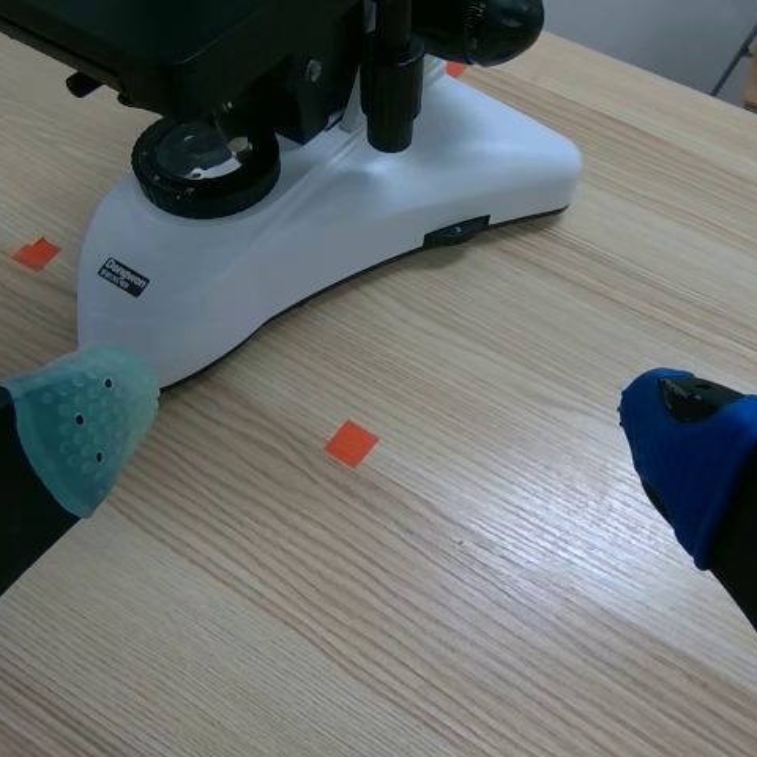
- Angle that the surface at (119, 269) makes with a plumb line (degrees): 68°
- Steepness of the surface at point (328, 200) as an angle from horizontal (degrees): 39°
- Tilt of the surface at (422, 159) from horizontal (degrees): 19°
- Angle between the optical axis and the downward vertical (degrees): 30°
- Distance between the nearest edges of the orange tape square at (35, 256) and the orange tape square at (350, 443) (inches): 8 inches
